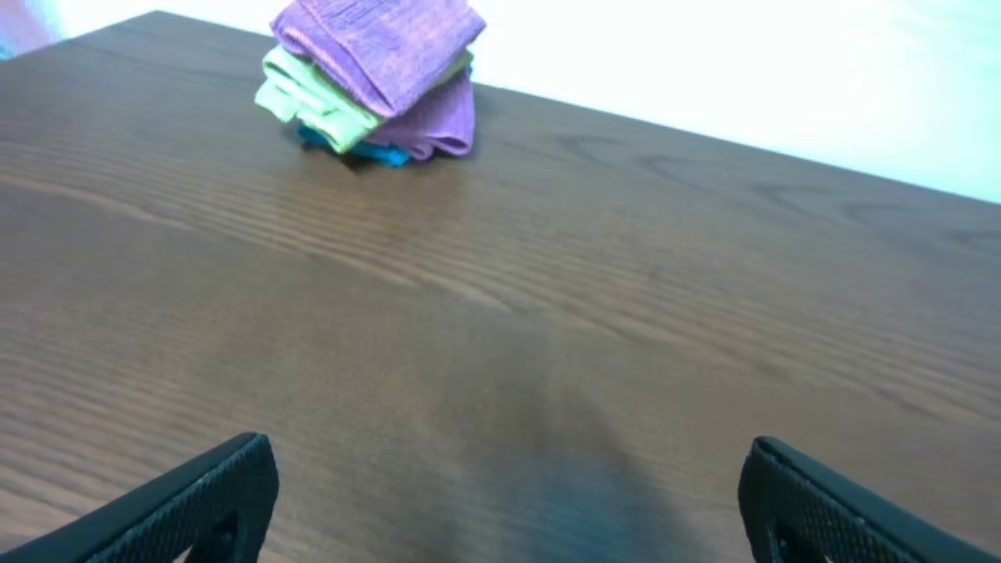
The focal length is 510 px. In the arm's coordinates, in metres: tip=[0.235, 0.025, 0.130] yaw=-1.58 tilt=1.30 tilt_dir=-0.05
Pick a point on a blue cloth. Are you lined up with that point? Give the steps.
Blue cloth: pixel (391, 155)
Where the gripper would land if lowered straight down: below the image
Gap right in the image ~ -0.076 m
Gap up in the image ~ 0.337 m
Image right, in the arm's axes = (cos(yaw), sin(yaw)) = (cos(-1.58), sin(-1.58)) = (-0.009, -1.000)
Image up, in the arm's axes = (-sin(yaw), cos(yaw)) = (1.000, -0.009)
Move = gap right * image right + gap up * image up = -0.076 * (-0.009, -1.000) + 0.337 * (1.000, -0.009) = (0.338, 0.073) m
New position = tip + move = (0.235, 0.025) + (0.338, 0.073) = (0.573, 0.098) m
Distance to move = sqrt(0.338**2 + 0.073**2) = 0.346 m
Lined up (within 0.02 m)? 0.346 >= 0.02, so no
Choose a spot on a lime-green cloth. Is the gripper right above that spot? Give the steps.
Lime-green cloth: pixel (301, 94)
Where the gripper would land if lowered straight down: below the image
Gap right in the image ~ -0.140 m
Gap up in the image ~ 0.319 m
Image right, in the arm's axes = (cos(yaw), sin(yaw)) = (cos(-1.58), sin(-1.58)) = (-0.009, -1.000)
Image up, in the arm's axes = (-sin(yaw), cos(yaw)) = (1.000, -0.009)
Move = gap right * image right + gap up * image up = -0.140 * (-0.009, -1.000) + 0.319 * (1.000, -0.009) = (0.320, 0.137) m
New position = tip + move = (0.235, 0.025) + (0.320, 0.137) = (0.555, 0.162) m
Distance to move = sqrt(0.320**2 + 0.137**2) = 0.348 m
Lined up (within 0.02 m)? 0.348 >= 0.02, so no
